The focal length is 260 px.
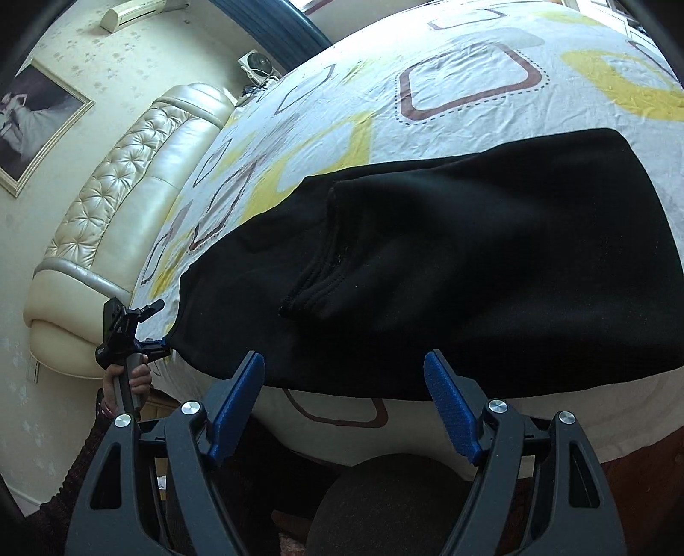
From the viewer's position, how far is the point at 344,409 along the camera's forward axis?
0.208 m

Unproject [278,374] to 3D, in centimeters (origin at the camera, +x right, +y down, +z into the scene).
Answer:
(-6.2, 8.1, 22.7)

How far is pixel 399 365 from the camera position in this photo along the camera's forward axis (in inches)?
6.44

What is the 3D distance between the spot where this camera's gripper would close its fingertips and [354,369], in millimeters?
63

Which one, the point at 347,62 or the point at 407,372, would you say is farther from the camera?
the point at 347,62

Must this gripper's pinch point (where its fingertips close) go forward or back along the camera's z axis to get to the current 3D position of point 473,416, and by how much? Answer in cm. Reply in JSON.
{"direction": "back", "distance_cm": 5.9}

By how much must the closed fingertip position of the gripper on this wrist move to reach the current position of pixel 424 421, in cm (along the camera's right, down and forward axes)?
(5.7, 6.3, 4.1)

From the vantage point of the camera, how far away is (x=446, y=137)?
0.746 feet

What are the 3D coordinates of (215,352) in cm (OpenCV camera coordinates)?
(-16.6, 8.3, 29.5)

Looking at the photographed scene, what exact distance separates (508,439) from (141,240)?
1.329 m

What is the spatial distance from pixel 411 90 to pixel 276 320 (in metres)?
0.386

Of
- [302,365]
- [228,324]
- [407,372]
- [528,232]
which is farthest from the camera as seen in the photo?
[228,324]

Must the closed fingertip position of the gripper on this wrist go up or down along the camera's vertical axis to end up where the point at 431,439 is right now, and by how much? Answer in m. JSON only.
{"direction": "down", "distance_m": 0.082}

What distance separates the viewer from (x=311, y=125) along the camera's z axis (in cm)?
45.5

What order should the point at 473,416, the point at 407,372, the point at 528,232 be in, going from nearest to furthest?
1. the point at 473,416
2. the point at 528,232
3. the point at 407,372

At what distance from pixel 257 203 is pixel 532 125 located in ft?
1.383

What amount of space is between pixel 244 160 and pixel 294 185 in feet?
1.248

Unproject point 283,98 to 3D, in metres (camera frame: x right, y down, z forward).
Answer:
(-0.238, -0.720, 0.788)

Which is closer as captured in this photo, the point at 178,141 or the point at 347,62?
the point at 347,62

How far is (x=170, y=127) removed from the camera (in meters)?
1.094

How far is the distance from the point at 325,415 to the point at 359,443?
4.2 cm

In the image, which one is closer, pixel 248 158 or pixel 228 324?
pixel 228 324

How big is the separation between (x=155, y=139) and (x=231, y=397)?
5.498ft

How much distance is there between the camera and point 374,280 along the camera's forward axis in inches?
6.38

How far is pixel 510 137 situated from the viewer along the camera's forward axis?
18.4cm

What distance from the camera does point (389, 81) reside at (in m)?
0.372

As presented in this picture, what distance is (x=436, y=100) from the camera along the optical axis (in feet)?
0.878
